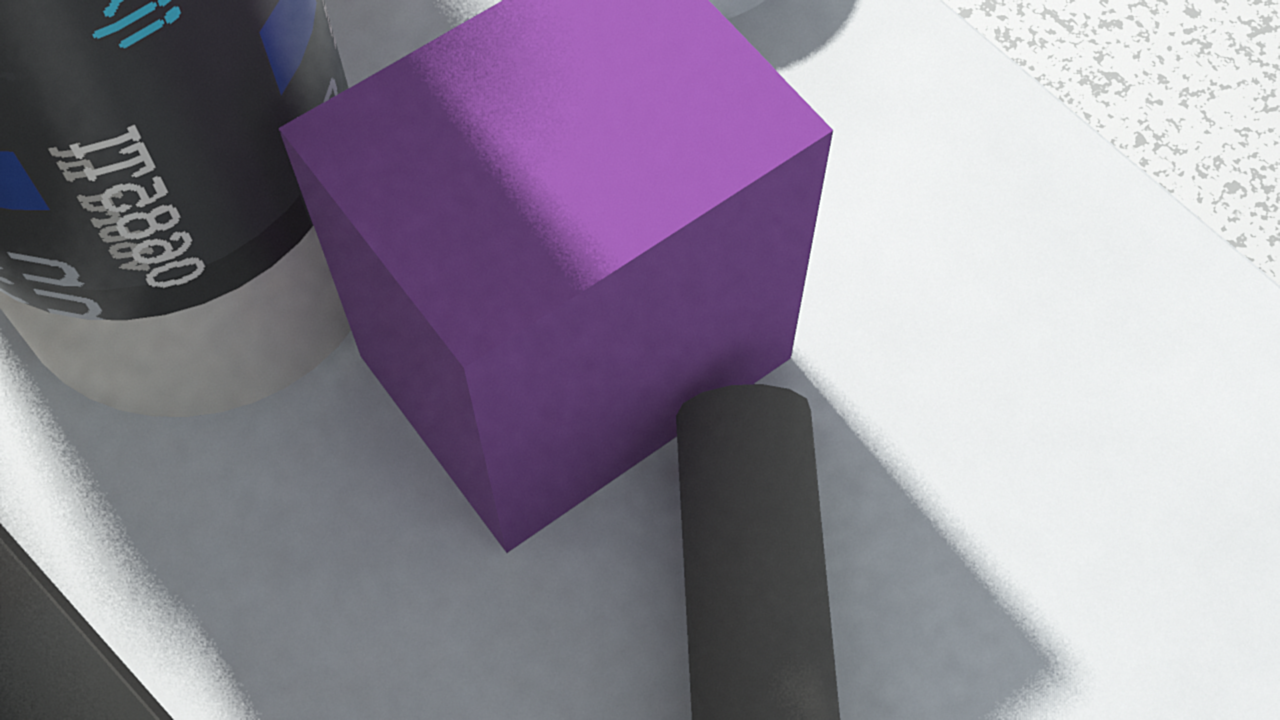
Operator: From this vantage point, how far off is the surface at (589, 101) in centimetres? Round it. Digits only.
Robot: 24
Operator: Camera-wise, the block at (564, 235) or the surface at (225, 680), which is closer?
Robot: block at (564, 235)
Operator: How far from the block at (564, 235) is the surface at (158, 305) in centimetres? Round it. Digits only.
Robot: 8
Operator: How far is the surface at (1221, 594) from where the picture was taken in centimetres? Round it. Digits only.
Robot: 29
